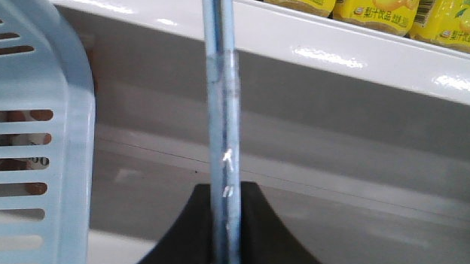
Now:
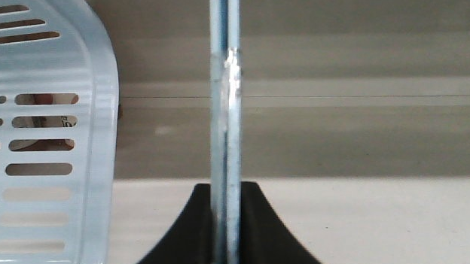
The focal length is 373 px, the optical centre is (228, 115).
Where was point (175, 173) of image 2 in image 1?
[128, 227]
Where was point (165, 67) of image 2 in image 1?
[144, 117]
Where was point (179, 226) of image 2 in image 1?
on the gripper
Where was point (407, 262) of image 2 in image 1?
out of view
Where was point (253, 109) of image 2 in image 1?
hidden
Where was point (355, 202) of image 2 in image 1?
out of view
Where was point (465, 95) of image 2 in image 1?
[412, 204]
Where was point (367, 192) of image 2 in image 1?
out of view
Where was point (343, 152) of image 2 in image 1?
hidden
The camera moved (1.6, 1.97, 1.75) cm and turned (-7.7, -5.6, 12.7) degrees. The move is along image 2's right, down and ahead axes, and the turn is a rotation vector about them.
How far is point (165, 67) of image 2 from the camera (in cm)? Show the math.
Same point in image 1: (144, 117)
Lens distortion: small
Without the rotation = (144, 117) rotated by (7.7, 5.6, -12.7) degrees = (178, 82)
Parallax in y = 82 - 67 = 15 px
Pixels from centre = 82 - 115 = -33 px
Depth = (focal length × move down - pixels from centre × move ahead) / parallax = (373 × 1.97 - (-33) × 1.75) / 15 = (734.81 - (-57.75)) / 15 = 792.56 / 15 = 52.8 cm
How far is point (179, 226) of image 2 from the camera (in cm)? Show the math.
Same point in image 1: it moves with the camera, so can't triangulate
Estimated depth ≈ 8.9 cm
